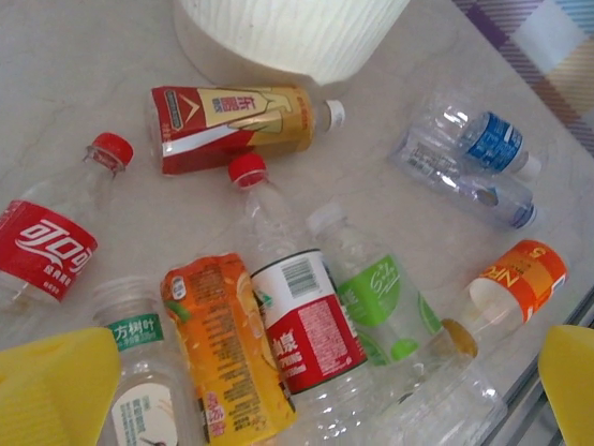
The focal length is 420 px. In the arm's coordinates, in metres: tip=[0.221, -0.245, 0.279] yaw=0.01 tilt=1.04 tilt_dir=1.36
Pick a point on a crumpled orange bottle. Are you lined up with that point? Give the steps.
Crumpled orange bottle: at (219, 343)
Going straight down, the gripper lands at: (210, 411)
Error right in the picture ≈ 0.000 m
Error up in the picture ≈ 0.038 m
Picture right, in the arm's axes = (cos(yaw), sin(yaw)) = (cos(0.01), sin(0.01)) = (1.000, 0.010)
Picture up, in the arm's axes = (-sin(yaw), cos(yaw)) = (-0.010, 1.000)
Move = error right × picture right + error up × picture up = 0.000 × (1.000, 0.010) + 0.038 × (-0.010, 1.000) = (0.000, 0.038) m
Target = tip + move = (0.221, -0.245) + (0.000, 0.038) = (0.221, -0.207) m
Distance to move = √(0.000² + 0.038²) = 0.038 m
Lined up (within 0.02 m)? 0.038 ≥ 0.02, so no
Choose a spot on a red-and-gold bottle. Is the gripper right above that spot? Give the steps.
Red-and-gold bottle: at (229, 125)
Going straight down, the gripper lands at: (210, 411)
Error right in the picture ≈ -0.013 m, ignoring height (the point only appears right of the landing spot because of the viewpoint)
Error up in the picture ≈ 0.208 m
Picture right, in the arm's axes = (cos(yaw), sin(yaw)) = (cos(0.01), sin(0.01)) = (1.000, 0.010)
Picture up, in the arm's axes = (-sin(yaw), cos(yaw)) = (-0.010, 1.000)
Move = error right × picture right + error up × picture up = -0.013 × (1.000, 0.010) + 0.208 × (-0.010, 1.000) = (-0.015, 0.208) m
Target = tip + move = (0.221, -0.245) + (-0.015, 0.208) = (0.206, -0.037) m
Distance to move = √((-0.015)² + 0.208²) = 0.209 m
Lined up (within 0.02 m)? 0.209 ≥ 0.02, so no
